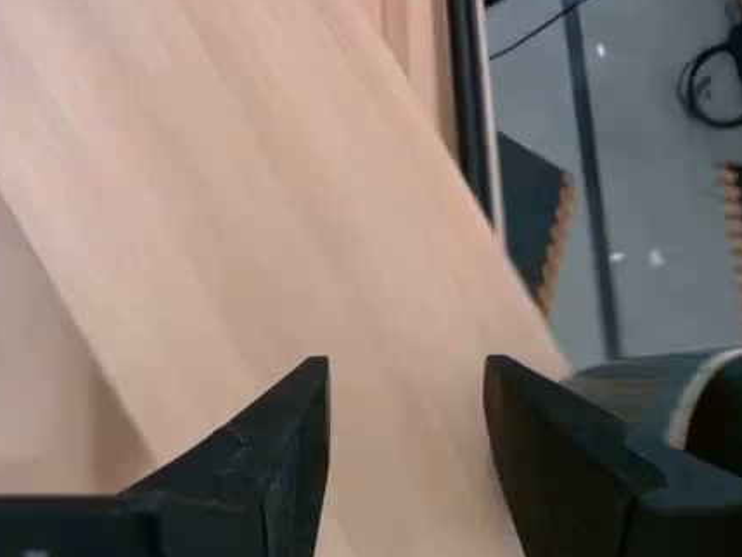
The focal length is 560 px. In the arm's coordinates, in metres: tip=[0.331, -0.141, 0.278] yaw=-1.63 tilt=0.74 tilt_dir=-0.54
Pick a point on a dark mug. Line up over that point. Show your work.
Dark mug: pixel (737, 419)
Going straight down, the gripper lands at: (254, 410)
Error right in the picture ≈ 0.173 m
Error up in the picture ≈ -0.004 m
Picture right, in the arm's axes = (cos(yaw), sin(yaw)) = (cos(-1.63), sin(-1.63)) = (-0.059, -0.998)
Picture up, in the arm's axes = (-sin(yaw), cos(yaw)) = (0.998, -0.059)
Move = error right × picture right + error up × picture up = 0.173 × (-0.059, -0.998) + (-0.004) × (0.998, -0.059) = (-0.014, -0.172) m
New position = tip + move = (0.331, -0.141) + (-0.014, -0.172) = (0.317, -0.313) m
Distance to move = √((-0.014)² + (-0.172)²) = 0.173 m
Lined up already (within 0.02 m)? 0.173 ≥ 0.02, so no
